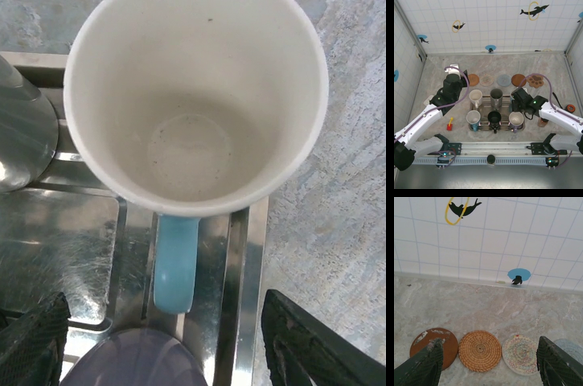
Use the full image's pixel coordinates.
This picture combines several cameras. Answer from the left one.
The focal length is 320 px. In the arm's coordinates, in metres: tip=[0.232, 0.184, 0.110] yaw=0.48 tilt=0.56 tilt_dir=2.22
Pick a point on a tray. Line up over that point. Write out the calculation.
Tray: pixel (92, 233)
Spot straight below the gripper: (182, 265)
Offset right in the image ≈ -0.057 m
Offset up in the image ≈ 0.020 m
Image right, in the arm's axes = (cos(yaw), sin(yaw)) = (cos(0.48), sin(0.48)) = (0.887, 0.462)
Image up, in the arm's axes = (-sin(yaw), cos(yaw)) = (-0.462, 0.887)
Move = offset right × image right + offset up × image up = -0.057 × (0.887, 0.462) + 0.020 × (-0.462, 0.887) = (-0.060, -0.009) m
Goal = tip + move = (0.232, 0.184) + (-0.060, -0.009) = (0.172, 0.175) m
Distance to move = √((-0.060)² + (-0.009)²) = 0.061 m
Lined up already (within 0.02 m)? 0.061 ≥ 0.02, so no
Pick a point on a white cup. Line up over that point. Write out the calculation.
White cup: pixel (196, 104)
Spot straight below the gripper: (182, 265)
Offset right in the image ≈ 0.010 m
Offset up in the image ≈ 0.094 m
Image right, in the arm's axes = (cos(yaw), sin(yaw)) = (cos(0.48), sin(0.48)) = (0.887, 0.462)
Image up, in the arm's axes = (-sin(yaw), cos(yaw)) = (-0.462, 0.887)
Move = offset right × image right + offset up × image up = 0.010 × (0.887, 0.462) + 0.094 × (-0.462, 0.887) = (-0.035, 0.088) m
Goal = tip + move = (0.232, 0.184) + (-0.035, 0.088) = (0.197, 0.272) m
Distance to move = √((-0.035)² + 0.088²) = 0.095 m
Lined up already (within 0.02 m)? 0.095 ≥ 0.02, so no
